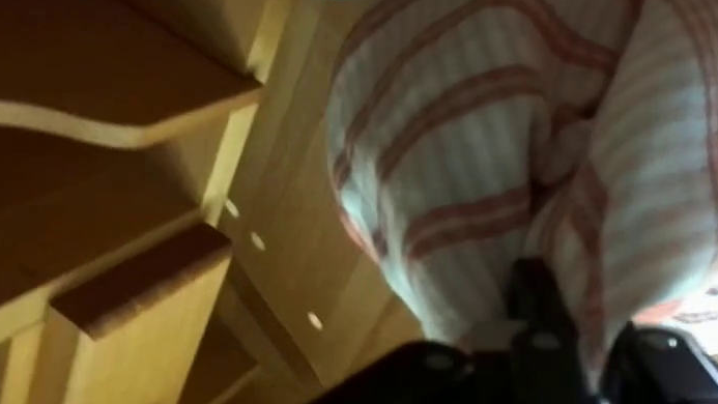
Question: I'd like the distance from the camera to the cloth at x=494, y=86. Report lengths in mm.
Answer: 164

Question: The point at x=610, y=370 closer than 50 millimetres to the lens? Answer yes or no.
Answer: no

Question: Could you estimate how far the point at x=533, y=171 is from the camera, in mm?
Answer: 164

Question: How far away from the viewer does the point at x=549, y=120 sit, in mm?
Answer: 162

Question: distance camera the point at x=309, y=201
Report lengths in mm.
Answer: 566

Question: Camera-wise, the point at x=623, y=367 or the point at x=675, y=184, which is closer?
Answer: point at x=623, y=367

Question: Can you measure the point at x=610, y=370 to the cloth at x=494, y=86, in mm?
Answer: 67

